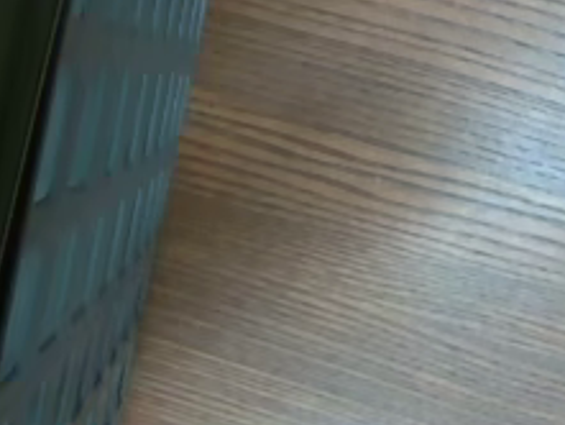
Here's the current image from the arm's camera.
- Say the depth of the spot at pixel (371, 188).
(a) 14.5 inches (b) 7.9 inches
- (a) 14.5 inches
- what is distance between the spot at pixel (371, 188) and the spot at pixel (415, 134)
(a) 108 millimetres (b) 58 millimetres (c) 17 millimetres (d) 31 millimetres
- (d) 31 millimetres
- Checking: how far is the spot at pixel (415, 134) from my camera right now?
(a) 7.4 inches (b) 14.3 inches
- (b) 14.3 inches
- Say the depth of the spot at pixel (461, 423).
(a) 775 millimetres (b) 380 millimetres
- (b) 380 millimetres
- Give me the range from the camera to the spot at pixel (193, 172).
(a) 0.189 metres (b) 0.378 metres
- (b) 0.378 metres
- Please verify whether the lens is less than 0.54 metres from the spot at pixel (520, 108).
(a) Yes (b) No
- (a) Yes
